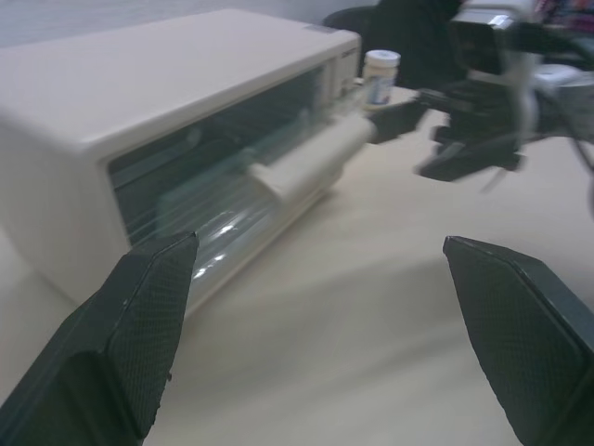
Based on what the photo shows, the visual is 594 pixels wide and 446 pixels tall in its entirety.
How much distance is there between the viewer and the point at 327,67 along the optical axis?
31.9 centimetres

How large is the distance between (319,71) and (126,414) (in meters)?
0.312

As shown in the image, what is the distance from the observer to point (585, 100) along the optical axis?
27.2cm

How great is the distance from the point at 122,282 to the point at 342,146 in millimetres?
237

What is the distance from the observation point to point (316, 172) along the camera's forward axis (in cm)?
25.4

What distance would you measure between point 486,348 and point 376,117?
26.9 cm

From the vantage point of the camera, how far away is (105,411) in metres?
0.062

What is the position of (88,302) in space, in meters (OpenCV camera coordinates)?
(-0.037, 0.014, 0.064)

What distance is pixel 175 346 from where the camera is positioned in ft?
0.270

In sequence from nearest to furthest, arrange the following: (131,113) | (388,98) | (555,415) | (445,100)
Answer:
1. (555,415)
2. (131,113)
3. (445,100)
4. (388,98)

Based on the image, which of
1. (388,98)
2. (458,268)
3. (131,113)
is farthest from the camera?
(388,98)

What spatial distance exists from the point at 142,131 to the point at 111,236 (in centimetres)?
6.0

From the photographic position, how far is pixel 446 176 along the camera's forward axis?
0.866ft

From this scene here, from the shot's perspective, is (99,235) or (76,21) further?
(76,21)

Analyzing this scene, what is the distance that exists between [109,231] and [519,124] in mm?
280

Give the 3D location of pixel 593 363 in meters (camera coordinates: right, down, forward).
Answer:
(0.046, 0.022, 0.056)

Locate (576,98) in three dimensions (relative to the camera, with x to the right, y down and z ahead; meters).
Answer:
(0.212, -0.095, 0.273)

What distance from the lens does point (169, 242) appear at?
86 millimetres

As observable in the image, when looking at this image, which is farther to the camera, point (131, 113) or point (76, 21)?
point (76, 21)

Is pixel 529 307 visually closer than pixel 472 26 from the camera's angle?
Yes

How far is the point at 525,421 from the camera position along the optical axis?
6.9 centimetres

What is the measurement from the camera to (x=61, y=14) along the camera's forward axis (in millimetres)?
497

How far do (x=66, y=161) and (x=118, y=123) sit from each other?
0.102 feet
